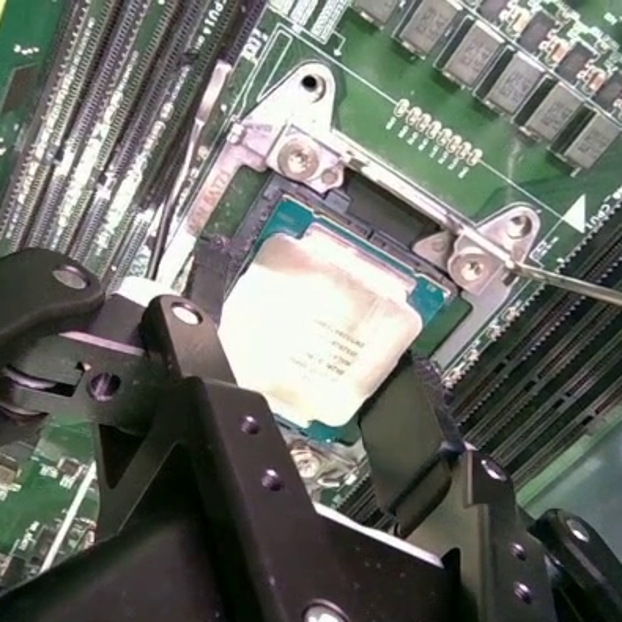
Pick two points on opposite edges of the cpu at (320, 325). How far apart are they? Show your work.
Actual span ≈ 4.3 cm
Edges: (237, 280), (393, 366)
Span in the image = √((393 − 237)² + (366 − 280)²) = 178 px
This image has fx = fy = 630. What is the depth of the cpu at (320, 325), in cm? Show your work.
Distance = focal length × actual span ÷ span in the image = 630 × 4.3 ÷ 178 = 15.2 cm
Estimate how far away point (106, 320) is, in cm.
10.9
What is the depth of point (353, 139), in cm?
13.3
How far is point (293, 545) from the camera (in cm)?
7.0
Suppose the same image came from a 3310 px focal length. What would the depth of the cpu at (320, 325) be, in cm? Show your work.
Distance = focal length × actual span ÷ span in the image = 3310 × 4.3 ÷ 178 = 80.0 cm
